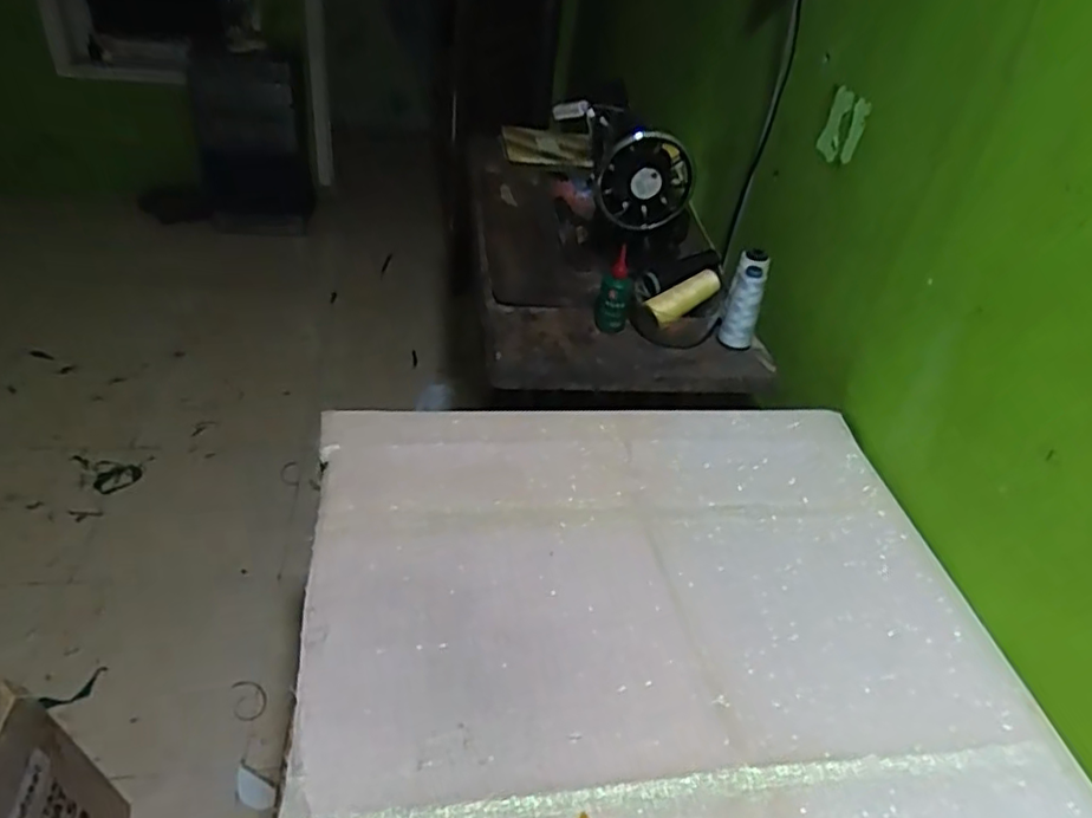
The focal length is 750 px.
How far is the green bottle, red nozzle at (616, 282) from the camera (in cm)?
101.5
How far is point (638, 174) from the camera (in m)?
1.026
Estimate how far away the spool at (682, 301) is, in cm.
101.8
